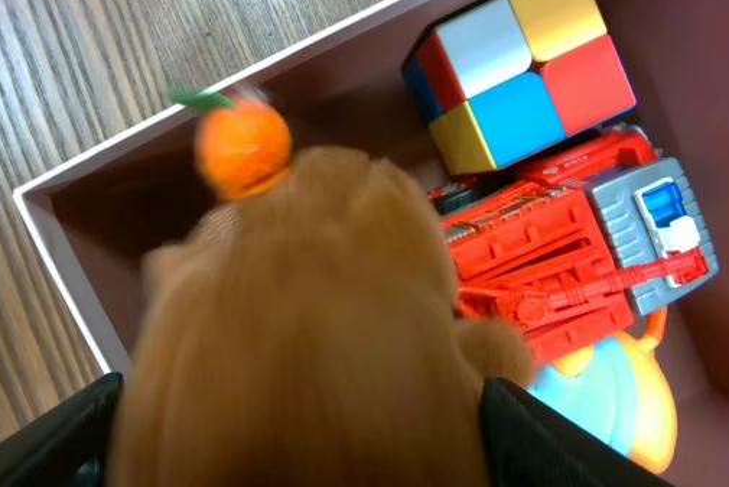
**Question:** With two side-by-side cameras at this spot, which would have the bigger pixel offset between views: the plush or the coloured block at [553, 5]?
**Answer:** the plush

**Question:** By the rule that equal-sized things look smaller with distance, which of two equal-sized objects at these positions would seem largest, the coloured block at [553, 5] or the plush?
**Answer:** the plush

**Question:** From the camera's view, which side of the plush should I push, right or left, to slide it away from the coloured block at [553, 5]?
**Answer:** right

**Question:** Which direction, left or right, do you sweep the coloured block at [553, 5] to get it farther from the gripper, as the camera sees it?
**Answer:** right

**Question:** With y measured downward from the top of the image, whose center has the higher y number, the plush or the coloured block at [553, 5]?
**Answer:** the plush

